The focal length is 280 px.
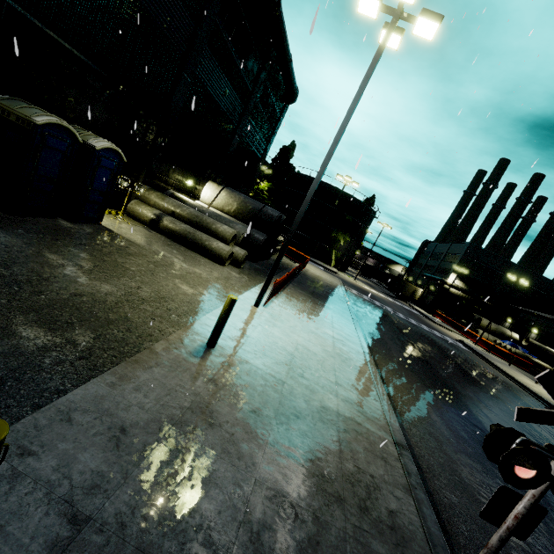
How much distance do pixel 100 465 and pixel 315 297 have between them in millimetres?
14026

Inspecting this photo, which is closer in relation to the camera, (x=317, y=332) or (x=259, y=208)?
(x=317, y=332)

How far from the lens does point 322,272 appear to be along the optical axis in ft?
107

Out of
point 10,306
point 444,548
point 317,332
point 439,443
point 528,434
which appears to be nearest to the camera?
point 444,548

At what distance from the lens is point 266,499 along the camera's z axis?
3333 millimetres

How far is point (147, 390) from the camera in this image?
13.3 feet

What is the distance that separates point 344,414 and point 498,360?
114ft

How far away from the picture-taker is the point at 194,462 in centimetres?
336

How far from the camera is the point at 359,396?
699cm

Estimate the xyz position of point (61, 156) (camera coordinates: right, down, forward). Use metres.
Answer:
(-6.57, -3.65, 8.62)

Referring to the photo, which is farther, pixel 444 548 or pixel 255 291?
pixel 255 291

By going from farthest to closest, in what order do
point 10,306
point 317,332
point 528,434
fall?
point 528,434
point 317,332
point 10,306

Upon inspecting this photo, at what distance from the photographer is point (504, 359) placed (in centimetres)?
3428

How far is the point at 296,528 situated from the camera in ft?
10.4

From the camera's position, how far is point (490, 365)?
84.8 feet

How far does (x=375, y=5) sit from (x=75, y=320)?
440 inches

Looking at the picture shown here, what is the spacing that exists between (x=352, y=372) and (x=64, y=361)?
689 centimetres

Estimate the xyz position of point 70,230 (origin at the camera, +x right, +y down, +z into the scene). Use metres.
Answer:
(-6.52, -1.45, 8.94)

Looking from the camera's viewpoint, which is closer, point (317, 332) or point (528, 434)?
point (317, 332)

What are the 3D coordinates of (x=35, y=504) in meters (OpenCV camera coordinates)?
(-2.01, 1.90, 2.36)

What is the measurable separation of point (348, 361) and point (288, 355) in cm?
261

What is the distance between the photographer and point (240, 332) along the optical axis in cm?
727

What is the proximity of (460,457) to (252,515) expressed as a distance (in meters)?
6.50
